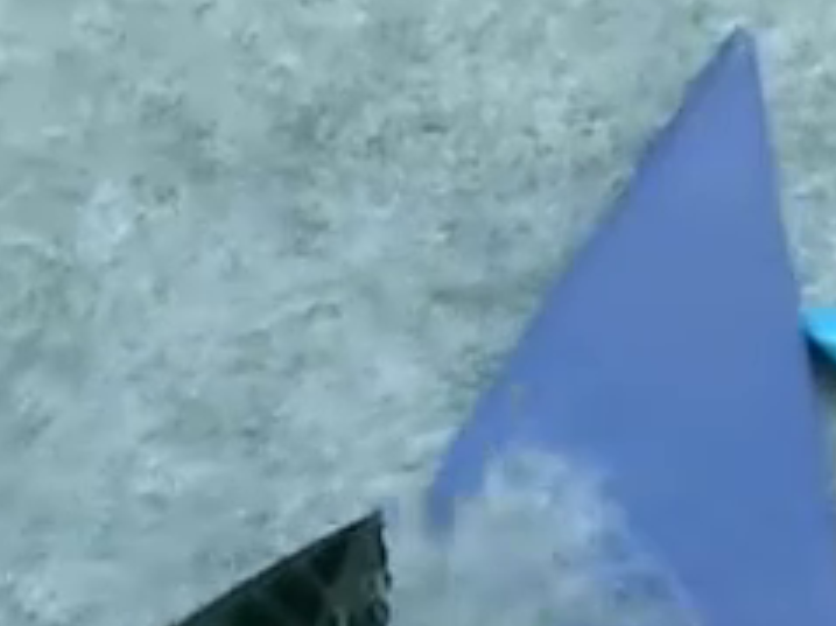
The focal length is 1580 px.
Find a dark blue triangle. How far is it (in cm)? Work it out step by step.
Pixel: (659, 372)
Edges: (441, 470), (816, 400)
Size in the image = sqrt((816 - 441)**2 + (470 - 400)**2) = 381 px
Physical size ~ 3.4 cm
Distance = focal length * physical size / size in the image = 1580 * 3.4 / 381 = 14.1 cm
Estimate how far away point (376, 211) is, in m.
0.14
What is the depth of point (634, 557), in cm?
13.8
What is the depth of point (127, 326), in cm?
14.3
